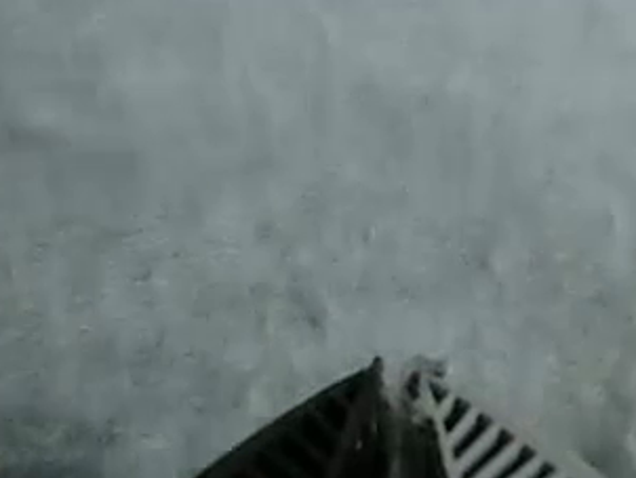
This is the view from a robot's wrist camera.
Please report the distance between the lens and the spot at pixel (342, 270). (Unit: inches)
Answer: 10.3 inches
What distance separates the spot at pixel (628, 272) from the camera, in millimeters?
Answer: 264 millimeters
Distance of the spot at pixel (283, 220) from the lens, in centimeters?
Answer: 27.3 centimeters
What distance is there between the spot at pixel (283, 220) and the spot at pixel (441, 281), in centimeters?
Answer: 4.9 centimeters
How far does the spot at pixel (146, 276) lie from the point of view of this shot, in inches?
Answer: 10.1 inches
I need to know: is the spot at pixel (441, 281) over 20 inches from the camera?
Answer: No
